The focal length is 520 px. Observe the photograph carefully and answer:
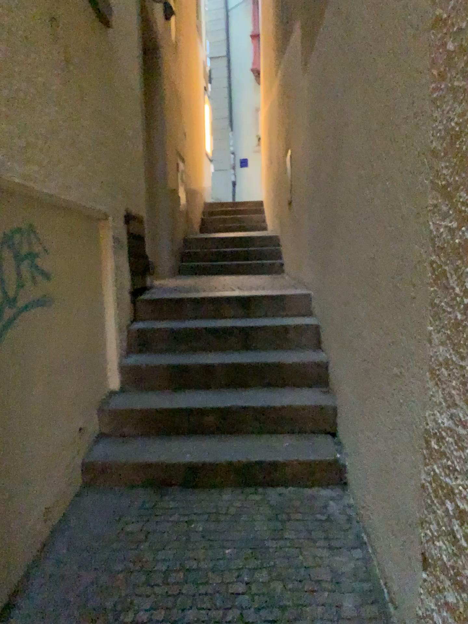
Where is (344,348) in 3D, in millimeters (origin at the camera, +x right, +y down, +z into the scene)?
(528, 207, 2484)

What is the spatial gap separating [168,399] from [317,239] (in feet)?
4.39

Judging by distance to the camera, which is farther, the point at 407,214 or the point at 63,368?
the point at 63,368

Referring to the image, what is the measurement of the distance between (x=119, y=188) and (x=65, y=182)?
4.27 ft

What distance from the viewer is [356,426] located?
7.42 feet

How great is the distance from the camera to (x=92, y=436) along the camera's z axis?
2922mm

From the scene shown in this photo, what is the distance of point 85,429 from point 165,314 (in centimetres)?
115

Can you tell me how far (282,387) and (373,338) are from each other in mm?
1322

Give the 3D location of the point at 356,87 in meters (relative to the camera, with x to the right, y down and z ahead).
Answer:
(0.50, -0.88, 2.10)

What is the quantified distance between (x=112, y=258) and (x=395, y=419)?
7.89ft

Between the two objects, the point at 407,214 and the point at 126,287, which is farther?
the point at 126,287

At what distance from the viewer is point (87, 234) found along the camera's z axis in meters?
3.03

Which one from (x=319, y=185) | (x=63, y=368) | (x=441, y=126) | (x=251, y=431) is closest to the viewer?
(x=441, y=126)

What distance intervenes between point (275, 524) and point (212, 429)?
2.57 feet

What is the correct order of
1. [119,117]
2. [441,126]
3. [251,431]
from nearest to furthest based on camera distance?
[441,126] → [251,431] → [119,117]

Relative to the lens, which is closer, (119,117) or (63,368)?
(63,368)

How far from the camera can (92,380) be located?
310cm

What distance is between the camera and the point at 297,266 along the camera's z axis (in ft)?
15.9

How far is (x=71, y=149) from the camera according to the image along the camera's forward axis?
2.56m

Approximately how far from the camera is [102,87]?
3.25m

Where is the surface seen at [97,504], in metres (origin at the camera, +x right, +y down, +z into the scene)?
(-0.64, 0.94, 2.44)

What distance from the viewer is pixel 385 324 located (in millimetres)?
1741

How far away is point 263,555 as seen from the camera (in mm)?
2033
